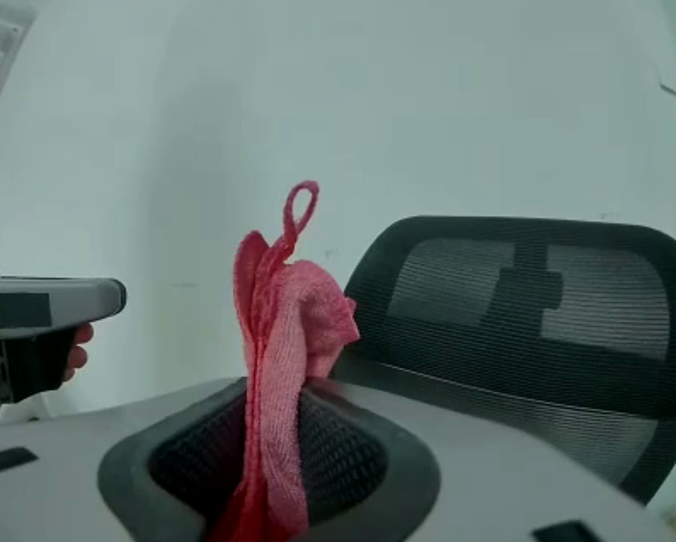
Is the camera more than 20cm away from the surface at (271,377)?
No
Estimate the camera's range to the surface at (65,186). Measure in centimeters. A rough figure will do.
41cm
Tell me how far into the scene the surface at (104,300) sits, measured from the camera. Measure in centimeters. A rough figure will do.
12cm
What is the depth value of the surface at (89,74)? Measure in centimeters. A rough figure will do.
33cm
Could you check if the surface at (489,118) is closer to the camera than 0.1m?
No
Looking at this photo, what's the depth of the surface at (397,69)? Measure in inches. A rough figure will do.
13in
